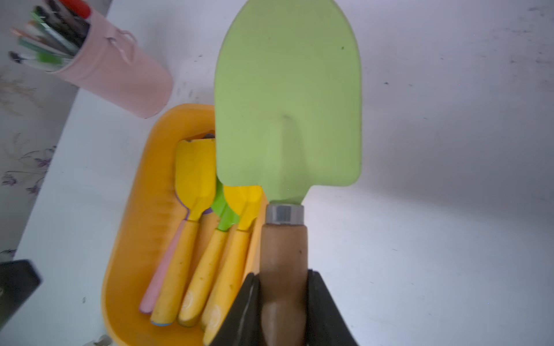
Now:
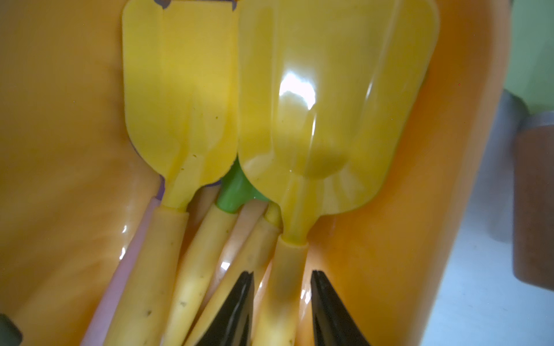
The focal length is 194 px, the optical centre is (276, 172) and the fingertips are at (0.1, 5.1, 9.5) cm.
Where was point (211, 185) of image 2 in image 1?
[210, 211]
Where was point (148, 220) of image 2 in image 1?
[183, 228]
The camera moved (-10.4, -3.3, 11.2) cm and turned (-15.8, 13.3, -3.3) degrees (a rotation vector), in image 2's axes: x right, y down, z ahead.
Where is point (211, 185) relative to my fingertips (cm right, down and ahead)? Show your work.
Match in image 1: (210, 211)
Lens distortion: small
With the camera's turn undone = (210, 211) rotated by (15.8, -13.3, 3.3) degrees = (155, 152)
Parallax in x = 155 − 211 = -56 px
Pixels from centre = 155 − 276 = -121 px
Depth = (focal length × move right − pixels from centre × move ahead) ÷ parallax = (194 × (-10.4) − (-121) × 11.2) ÷ (-56) = (-2017.6 − (-1355.2)) ÷ (-56) = -662.4 ÷ (-56) = 11.8 cm
Right of the camera = (x − centre x) × depth ÷ focal length = (211 − 276) × 11.8 ÷ 194 = -4.0 cm
Down from the camera = (y − centre y) × depth ÷ focal length = (185 − 172) × 11.8 ÷ 194 = 0.8 cm
From the fingertips = (right, down, depth) − fingertips = (-4.0, 0.8, 11.8) − (0.1, 5.1, 9.5) = (-4.1, -4.3, 2.3) cm
Between the fingers? no
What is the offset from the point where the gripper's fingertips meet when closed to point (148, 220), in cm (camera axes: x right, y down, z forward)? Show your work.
Match in image 1: (183, 228)
Lens distortion: small, but non-square pixels can throw off triangulation
Depth by eye ≈ 11.1 cm
Right of the camera = (x − centre x) × depth ÷ focal length = (148 − 276) × 11.1 ÷ 194 = -7.3 cm
Down from the camera = (y − centre y) × depth ÷ focal length = (220 − 172) × 11.1 ÷ 194 = 2.7 cm
From the fingertips = (right, down, depth) − fingertips = (-7.3, 2.7, 11.1) − (0.1, 5.1, 9.5) = (-7.4, -2.4, 1.6) cm
Between the fingers? no
